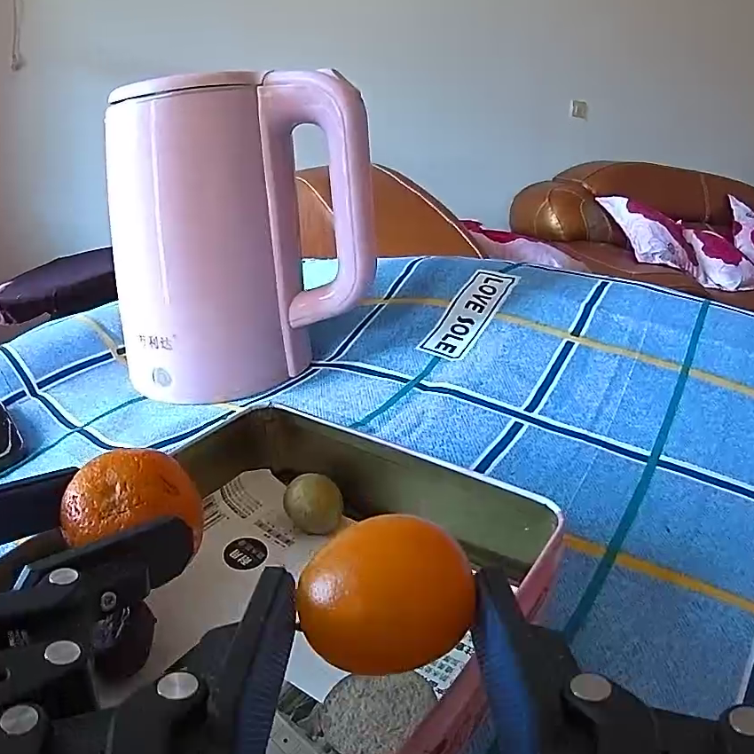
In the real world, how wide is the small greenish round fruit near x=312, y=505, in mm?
26 millimeters.
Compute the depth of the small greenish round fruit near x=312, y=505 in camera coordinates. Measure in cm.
22.8 centimeters.
